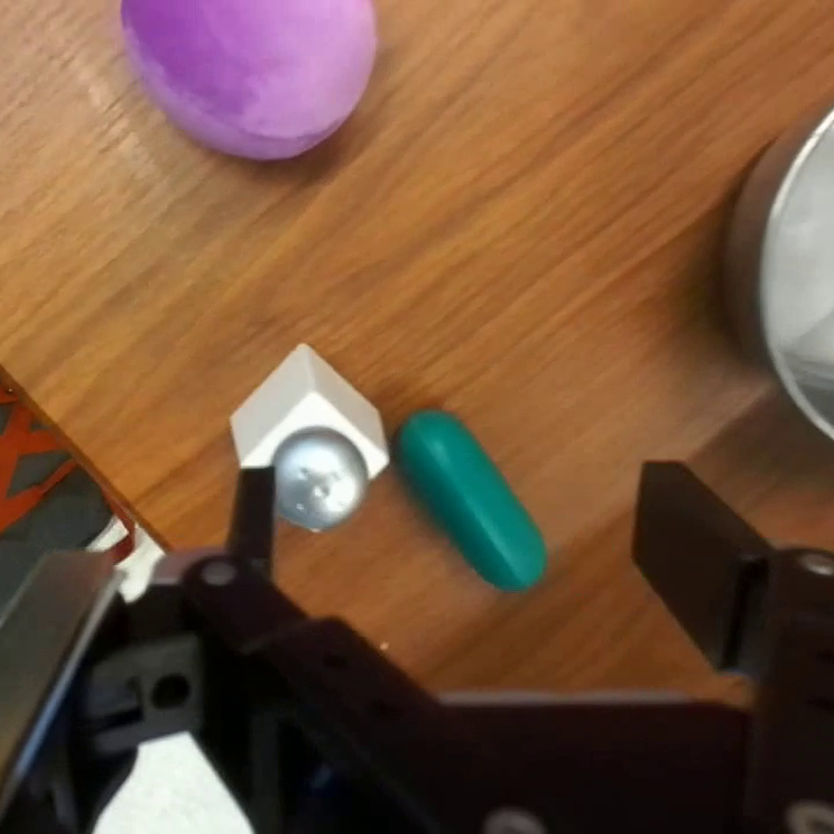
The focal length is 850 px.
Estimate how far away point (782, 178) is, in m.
0.22
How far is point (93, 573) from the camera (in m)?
0.12
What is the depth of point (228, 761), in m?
0.11
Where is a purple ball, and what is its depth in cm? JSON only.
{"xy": [250, 65], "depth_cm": 20.0}
